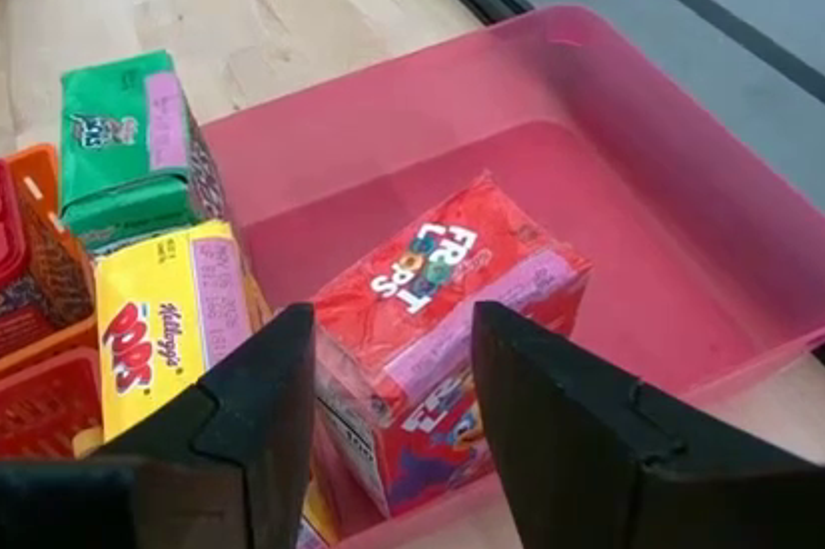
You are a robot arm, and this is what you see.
Prompt: Gripper aimed at the green box at (140, 190), within 0.03m?
Response: no

Prompt: Current distance from fingertips to the red cereal box at (474, 254) in m? Answer in a sentence.
Response: The gap between the jaw tips and the red cereal box at (474, 254) is about 0.061m.

Prompt: depth from camera for the pink plastic tray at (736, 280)
Measure in m. Answer in a sentence.
Response: From where the picture was taken, the pink plastic tray is about 0.273m away.

Prompt: What side-to-side motion aligns the claw with the pink plastic tray in m? Answer in a sentence.
Response: The left/right displacement of the pink plastic tray relative to the tool tip is 0.161m to the right.

Prompt: How far away along the pointing direction is the green box at (140, 190) from the gripper fingertips in m? Answer in a sentence.
Response: The gripper's remaining advance to be level with the green box at (140, 190) is 0.091m.

